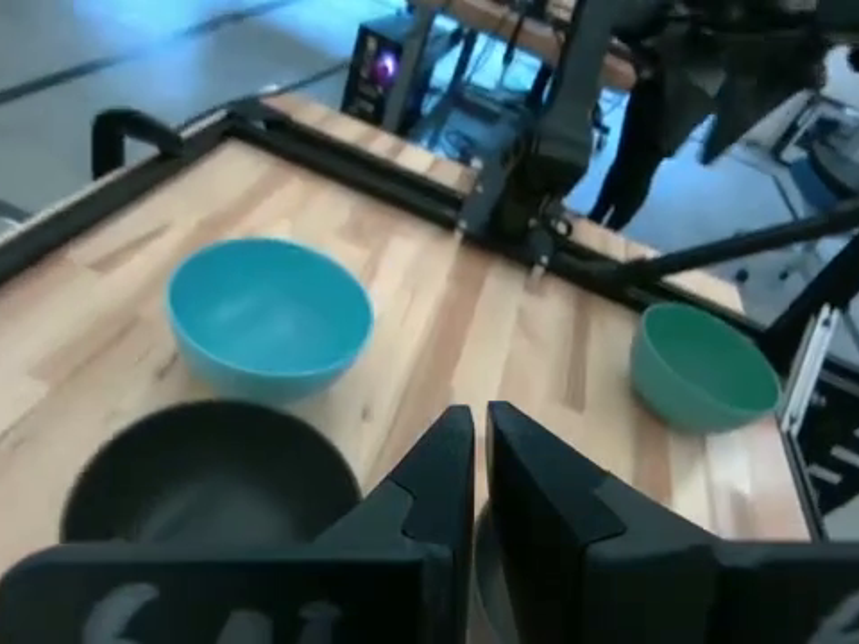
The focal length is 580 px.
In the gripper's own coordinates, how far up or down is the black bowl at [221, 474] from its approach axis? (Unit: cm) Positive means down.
15.4
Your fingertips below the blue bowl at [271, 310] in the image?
yes
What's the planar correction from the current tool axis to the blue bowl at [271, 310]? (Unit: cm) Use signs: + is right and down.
(-13.8, 9.6)
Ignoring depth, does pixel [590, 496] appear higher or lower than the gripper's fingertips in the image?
lower
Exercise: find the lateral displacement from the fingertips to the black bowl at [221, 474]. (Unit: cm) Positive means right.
-13.7
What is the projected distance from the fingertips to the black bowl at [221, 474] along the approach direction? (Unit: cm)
21.2
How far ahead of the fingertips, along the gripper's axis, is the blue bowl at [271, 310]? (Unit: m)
0.366
